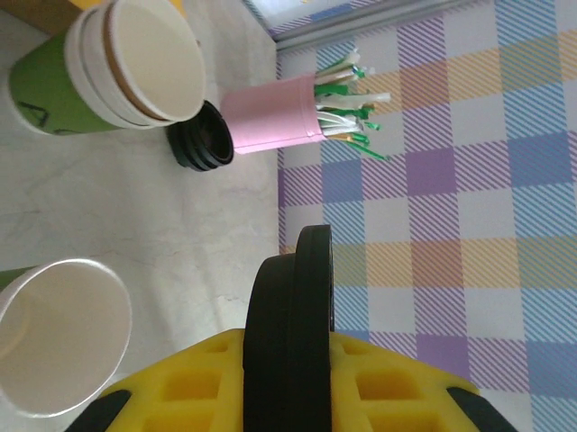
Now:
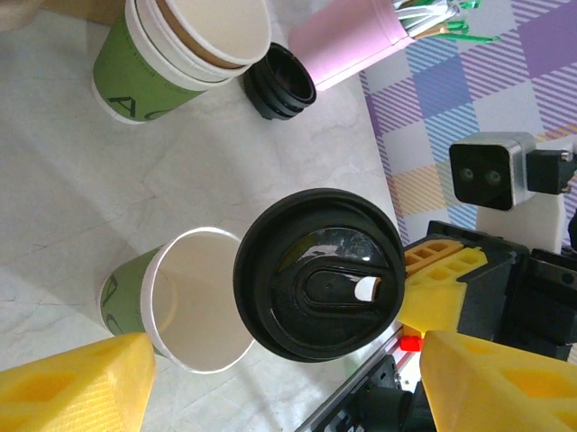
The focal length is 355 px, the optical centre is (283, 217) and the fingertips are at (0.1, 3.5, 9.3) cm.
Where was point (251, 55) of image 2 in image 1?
[179, 115]
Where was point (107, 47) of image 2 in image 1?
[37, 55]
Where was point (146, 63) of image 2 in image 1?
[73, 86]
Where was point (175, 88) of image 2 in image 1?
[95, 117]
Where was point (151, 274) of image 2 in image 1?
[8, 298]
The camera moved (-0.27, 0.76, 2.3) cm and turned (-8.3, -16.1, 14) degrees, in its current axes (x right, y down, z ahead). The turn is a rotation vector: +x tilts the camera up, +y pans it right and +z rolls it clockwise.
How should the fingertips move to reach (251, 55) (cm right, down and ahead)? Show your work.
Same point in image 1: (179, 115)
Lens distortion: small
Corrected for the turn = (179, 115) rotated by (8.3, 16.1, -14) degrees = (251, 80)
Shift in y = 80 - 55 = 25 px
Pixels from centre = 80 - 217 = -137 px
Depth = (focal length * move down - pixels from centre * move ahead) / shift = (355 * 0.76 - (-137) * 2.3) / 25 = (269.8 - (-315.1)) / 25 = 584.9 / 25 = 23.4 cm
Right of the camera = (x - centre x) * depth / focal length = (251 - 283) * 23.4 / 355 = -2.1 cm
Down from the camera = (y - centre y) * depth / focal length = (55 - 217) * 23.4 / 355 = -10.7 cm
Offset = (right, down, depth) - fingertips = (-2.1, -10.7, 23.4) - (0.1, 3.5, 9.3) = (-2.2, -14.2, 14.1) cm
Between the fingers? no
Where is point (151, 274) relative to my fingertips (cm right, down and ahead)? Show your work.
Same point in image 1: (8, 298)
Lens distortion: small, but the shift is too small to rely on once the turn is undone
Depth ≈ 19.4 cm
Right of the camera = (x - centre x) * depth / focal length = (151 - 283) * 19.4 / 355 = -7.2 cm
Down from the camera = (y - centre y) * depth / focal length = (274 - 217) * 19.4 / 355 = 3.1 cm
Offset = (right, down, depth) - fingertips = (-7.2, 3.1, 19.4) - (0.1, 3.5, 9.3) = (-7.3, -0.4, 10.1) cm
Between the fingers? no
